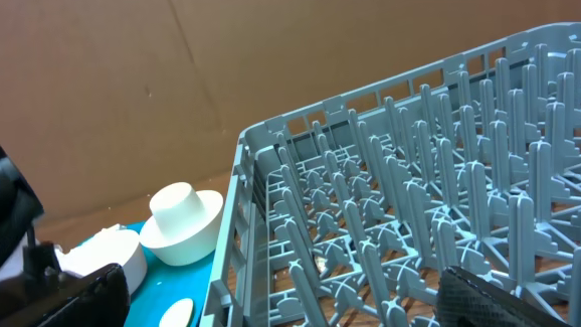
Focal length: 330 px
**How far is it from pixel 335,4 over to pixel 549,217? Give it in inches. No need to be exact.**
16 inches

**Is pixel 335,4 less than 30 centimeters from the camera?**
nope

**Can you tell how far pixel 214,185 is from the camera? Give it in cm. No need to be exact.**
62 centimeters

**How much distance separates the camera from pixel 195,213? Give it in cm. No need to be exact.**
41 centimeters

